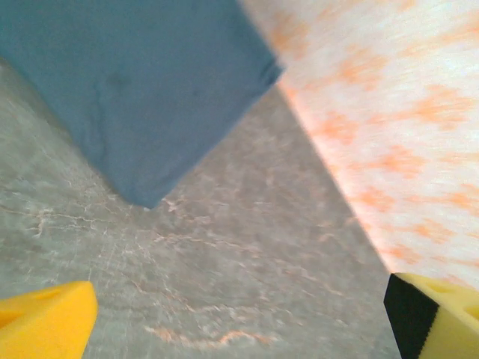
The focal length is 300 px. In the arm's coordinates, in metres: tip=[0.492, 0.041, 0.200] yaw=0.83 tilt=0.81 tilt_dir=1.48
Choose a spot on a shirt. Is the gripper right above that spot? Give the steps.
Shirt: at (142, 82)
Where the gripper would land: (91, 224)
Gap right in the picture ≈ 0.044 m
Gap up in the picture ≈ 0.127 m
Picture right, in the arm's axes = (cos(yaw), sin(yaw)) = (cos(0.83), sin(0.83)) = (0.675, 0.738)
Picture up, in the arm's axes = (-sin(yaw), cos(yaw)) = (-0.738, 0.675)
Move = gap right × picture right + gap up × picture up = 0.044 × (0.675, 0.738) + 0.127 × (-0.738, 0.675) = (-0.064, 0.118) m
New position = tip + move = (0.492, 0.041) + (-0.064, 0.118) = (0.428, 0.159) m
Distance to move = √((-0.064)² + 0.118²) = 0.134 m
Lined up (within 0.02 m)? 0.134 ≥ 0.02, so no
